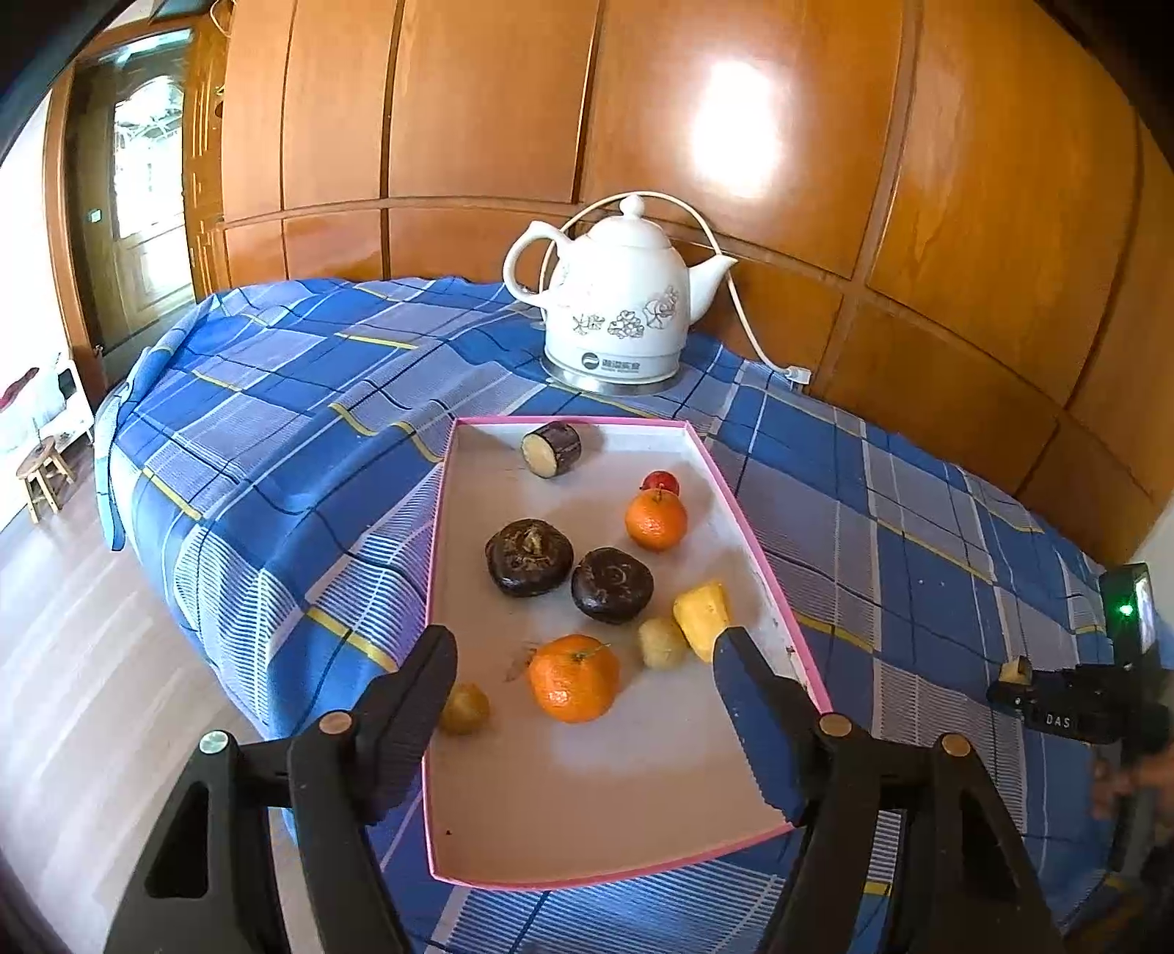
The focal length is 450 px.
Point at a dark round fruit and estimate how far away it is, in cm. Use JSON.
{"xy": [609, 581], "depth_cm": 23.4}
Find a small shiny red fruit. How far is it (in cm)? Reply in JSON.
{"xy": [658, 481], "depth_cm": 30.6}
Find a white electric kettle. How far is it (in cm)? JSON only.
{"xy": [621, 303], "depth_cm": 37.9}
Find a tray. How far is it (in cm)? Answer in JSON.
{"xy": [650, 787], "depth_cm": 17.8}
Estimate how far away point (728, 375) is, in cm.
51.9
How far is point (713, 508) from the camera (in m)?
0.309
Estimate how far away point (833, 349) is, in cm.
49.4
